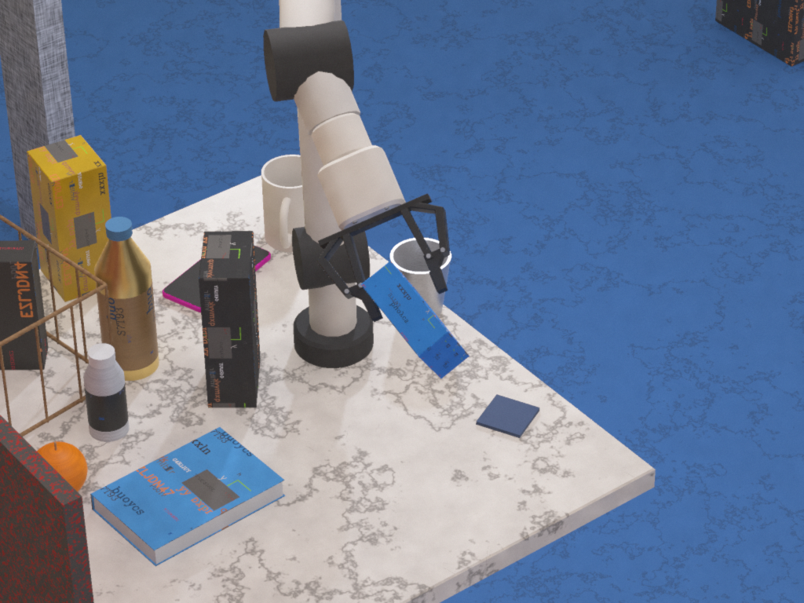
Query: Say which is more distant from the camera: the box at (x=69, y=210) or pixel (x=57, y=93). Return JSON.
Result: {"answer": "pixel (x=57, y=93)"}
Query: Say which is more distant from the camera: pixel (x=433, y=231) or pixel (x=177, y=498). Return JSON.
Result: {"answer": "pixel (x=433, y=231)"}
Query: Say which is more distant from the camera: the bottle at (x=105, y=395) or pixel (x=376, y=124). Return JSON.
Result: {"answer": "pixel (x=376, y=124)"}
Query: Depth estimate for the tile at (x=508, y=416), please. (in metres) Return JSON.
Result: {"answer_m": 3.00}
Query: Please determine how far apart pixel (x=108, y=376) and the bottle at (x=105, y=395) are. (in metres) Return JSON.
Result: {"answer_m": 0.02}
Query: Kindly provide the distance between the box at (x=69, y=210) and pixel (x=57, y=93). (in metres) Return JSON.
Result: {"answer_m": 1.26}
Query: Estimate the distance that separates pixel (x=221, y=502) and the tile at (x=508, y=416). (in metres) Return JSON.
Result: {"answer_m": 0.36}
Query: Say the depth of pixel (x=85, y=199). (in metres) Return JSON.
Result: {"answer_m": 3.13}
